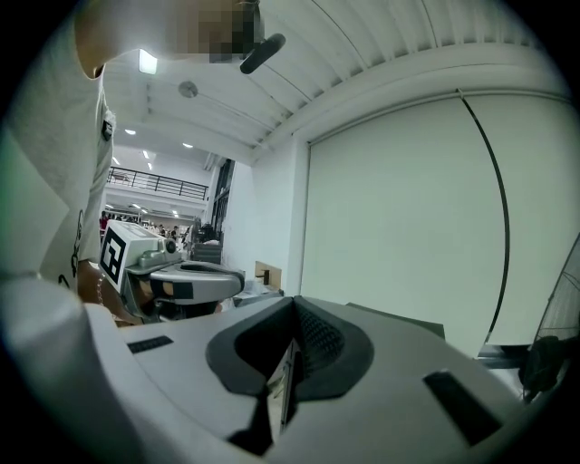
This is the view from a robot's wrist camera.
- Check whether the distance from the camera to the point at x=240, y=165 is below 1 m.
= no
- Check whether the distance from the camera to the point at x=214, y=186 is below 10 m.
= yes
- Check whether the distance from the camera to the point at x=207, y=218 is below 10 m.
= yes
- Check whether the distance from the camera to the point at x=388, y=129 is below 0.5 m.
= no
